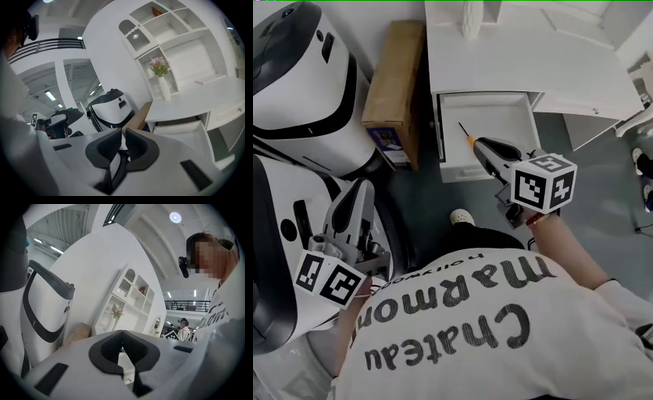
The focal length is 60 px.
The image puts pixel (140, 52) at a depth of 505 millimeters.
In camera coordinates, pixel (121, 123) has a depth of 683 millimeters.
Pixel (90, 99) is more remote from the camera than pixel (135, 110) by 5031 millimeters.
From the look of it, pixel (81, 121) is 418 millimeters from the camera.
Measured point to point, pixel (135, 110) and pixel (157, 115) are 803 millimeters apart.
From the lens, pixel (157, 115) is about 340 millimeters away.
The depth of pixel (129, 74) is 929 millimeters.
